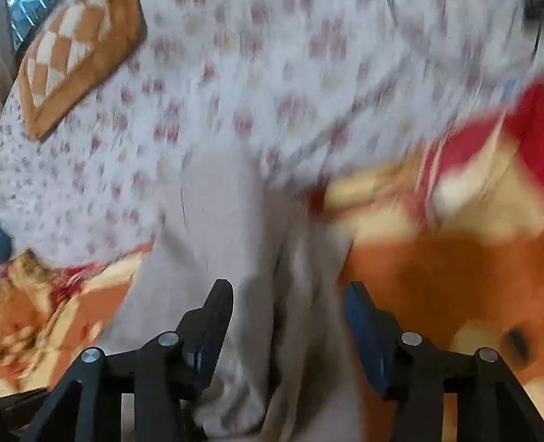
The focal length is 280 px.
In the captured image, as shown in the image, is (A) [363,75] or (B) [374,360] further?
(A) [363,75]

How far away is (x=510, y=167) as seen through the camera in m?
0.157

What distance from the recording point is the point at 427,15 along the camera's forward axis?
0.761ft

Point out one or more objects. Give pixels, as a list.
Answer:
- orange checkered cushion (74, 38)
- garment (244, 266)

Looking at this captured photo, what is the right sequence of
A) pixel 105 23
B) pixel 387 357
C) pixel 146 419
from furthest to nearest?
pixel 105 23
pixel 387 357
pixel 146 419

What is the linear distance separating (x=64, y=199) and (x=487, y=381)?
67.5 cm

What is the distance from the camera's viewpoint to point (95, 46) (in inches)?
12.50

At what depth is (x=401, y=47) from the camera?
255 mm

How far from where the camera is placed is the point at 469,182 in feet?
0.642

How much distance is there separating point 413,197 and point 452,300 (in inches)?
4.52

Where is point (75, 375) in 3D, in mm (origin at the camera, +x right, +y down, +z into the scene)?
(-59, 46, 57)

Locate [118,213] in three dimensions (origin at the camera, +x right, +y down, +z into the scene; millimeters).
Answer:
(-267, -12, 426)

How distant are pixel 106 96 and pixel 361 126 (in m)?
0.416

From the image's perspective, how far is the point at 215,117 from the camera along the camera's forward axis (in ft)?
1.131

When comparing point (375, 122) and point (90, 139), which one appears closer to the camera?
point (375, 122)

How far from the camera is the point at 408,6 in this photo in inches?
9.37

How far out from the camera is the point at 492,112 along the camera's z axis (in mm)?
180

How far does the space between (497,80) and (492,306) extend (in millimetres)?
268
